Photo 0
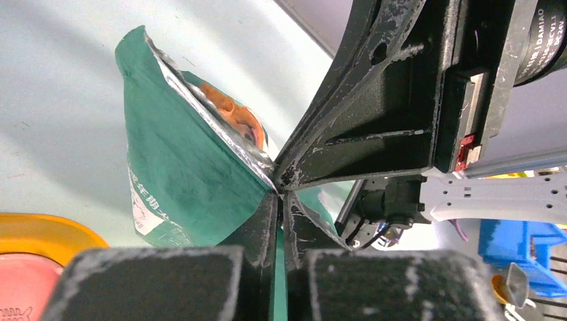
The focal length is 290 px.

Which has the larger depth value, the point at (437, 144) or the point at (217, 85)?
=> the point at (217, 85)
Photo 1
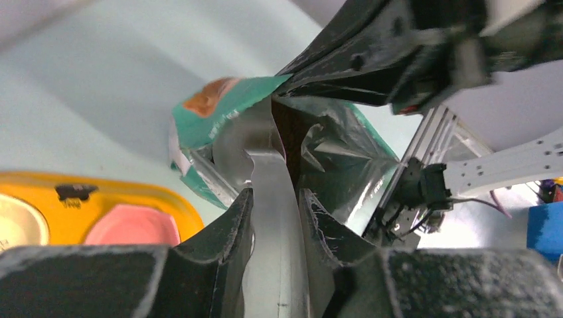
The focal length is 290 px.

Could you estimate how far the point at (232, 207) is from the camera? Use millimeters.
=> 112 mm
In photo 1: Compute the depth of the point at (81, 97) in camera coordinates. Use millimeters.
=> 491 mm
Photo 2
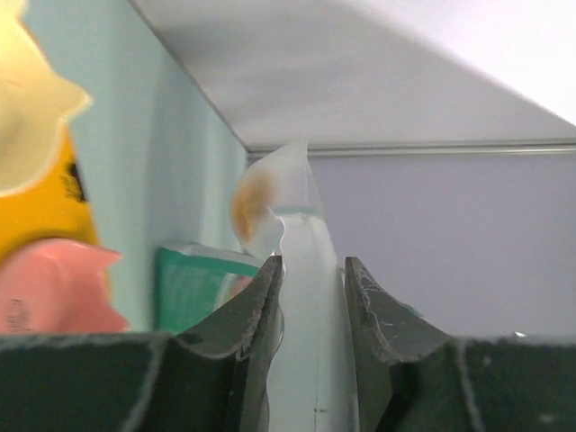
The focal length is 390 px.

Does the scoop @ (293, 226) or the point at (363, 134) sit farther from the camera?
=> the point at (363, 134)
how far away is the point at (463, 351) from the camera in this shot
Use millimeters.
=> 35 mm
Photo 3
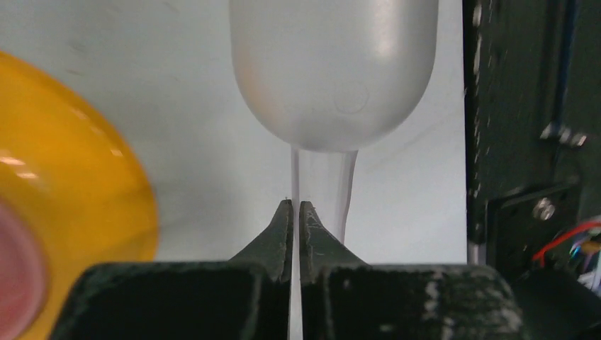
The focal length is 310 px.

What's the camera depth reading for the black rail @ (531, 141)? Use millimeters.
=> 217 mm
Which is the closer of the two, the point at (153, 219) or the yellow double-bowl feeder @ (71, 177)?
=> the yellow double-bowl feeder @ (71, 177)
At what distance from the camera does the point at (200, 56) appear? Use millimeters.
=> 168 mm
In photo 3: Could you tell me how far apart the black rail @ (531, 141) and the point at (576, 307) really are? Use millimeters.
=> 122 mm
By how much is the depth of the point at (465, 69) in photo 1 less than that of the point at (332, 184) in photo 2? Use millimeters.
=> 945 mm
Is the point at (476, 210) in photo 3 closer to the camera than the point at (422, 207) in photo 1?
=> yes
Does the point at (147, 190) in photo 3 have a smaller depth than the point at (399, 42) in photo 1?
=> no
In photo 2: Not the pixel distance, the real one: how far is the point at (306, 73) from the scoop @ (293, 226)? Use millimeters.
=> 608 mm
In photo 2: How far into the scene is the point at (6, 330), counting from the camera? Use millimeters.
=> 317 mm
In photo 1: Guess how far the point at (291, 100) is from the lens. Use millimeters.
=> 210 mm
